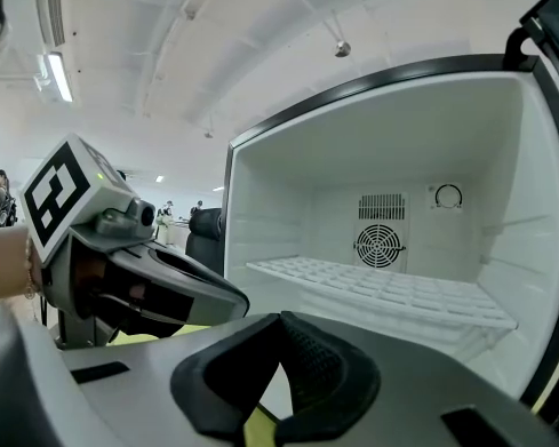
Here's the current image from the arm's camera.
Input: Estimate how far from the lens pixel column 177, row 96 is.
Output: 8.7 ft.
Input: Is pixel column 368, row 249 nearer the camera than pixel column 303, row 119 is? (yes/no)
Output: No.
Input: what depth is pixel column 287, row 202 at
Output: 1.2 ft.
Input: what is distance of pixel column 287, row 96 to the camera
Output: 9.0 ft.
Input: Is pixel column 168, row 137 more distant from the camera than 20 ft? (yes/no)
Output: No.
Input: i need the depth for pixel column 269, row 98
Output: 9.3 ft.
